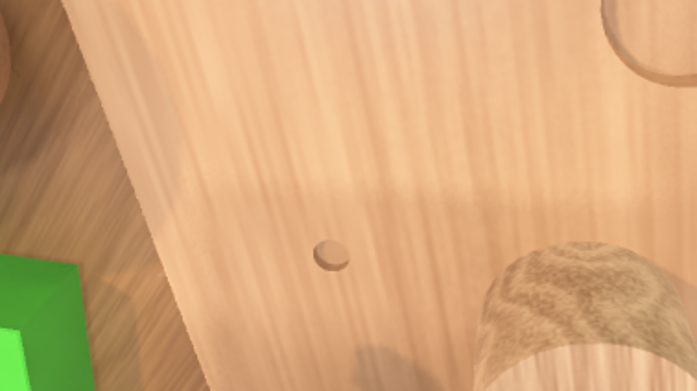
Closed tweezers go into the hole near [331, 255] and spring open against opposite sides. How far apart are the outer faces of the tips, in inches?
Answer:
0.3 inches.
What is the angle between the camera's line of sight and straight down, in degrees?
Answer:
30 deg.
